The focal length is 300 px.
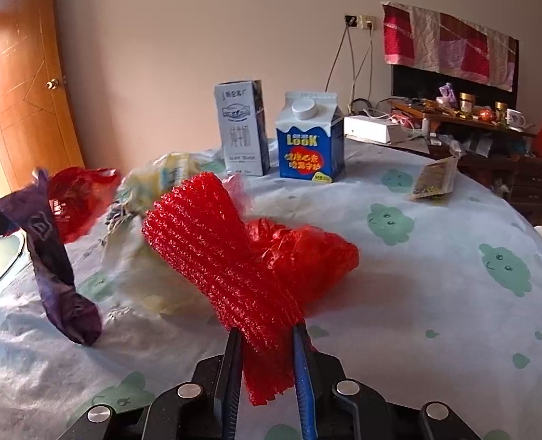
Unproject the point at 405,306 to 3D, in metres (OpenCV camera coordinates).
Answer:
(0.089, 0.055, 0.175)

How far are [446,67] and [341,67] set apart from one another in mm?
617

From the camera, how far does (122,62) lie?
1474 millimetres

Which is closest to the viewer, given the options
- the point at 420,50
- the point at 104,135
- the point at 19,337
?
the point at 19,337

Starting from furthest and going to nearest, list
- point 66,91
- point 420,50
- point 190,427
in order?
point 66,91
point 420,50
point 190,427

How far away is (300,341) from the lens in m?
0.10

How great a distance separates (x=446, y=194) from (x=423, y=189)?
35mm

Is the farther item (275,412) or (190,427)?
(275,412)

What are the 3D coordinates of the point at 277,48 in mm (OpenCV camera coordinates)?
(43, -980, 1487)

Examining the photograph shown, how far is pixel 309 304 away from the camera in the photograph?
19.0cm

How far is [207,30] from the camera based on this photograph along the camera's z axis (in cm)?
142.4

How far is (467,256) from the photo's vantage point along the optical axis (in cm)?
20.8

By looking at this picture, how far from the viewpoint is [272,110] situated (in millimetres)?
1671

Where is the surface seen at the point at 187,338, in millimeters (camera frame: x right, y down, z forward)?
(-53, 74, 172)

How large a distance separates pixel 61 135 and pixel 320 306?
2.03 meters

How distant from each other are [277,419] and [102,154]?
2.07 m

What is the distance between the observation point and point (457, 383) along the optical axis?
116mm

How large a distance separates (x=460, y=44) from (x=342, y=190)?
65.78 inches

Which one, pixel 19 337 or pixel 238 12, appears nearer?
pixel 19 337

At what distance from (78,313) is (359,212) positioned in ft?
0.86

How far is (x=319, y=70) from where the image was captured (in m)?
1.54

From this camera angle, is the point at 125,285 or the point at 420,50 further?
the point at 420,50

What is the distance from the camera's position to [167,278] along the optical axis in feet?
0.58
